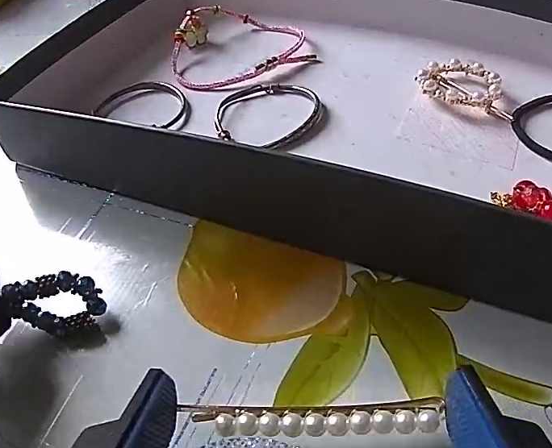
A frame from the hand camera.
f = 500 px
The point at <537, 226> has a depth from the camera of 11.2 centimeters.
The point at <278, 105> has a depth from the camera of 22.1 centimeters.
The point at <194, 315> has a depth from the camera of 15.4 centimeters.
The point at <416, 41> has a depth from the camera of 25.3 centimeters.
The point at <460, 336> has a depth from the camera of 13.8 centimeters.
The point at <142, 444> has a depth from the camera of 9.1 centimeters.
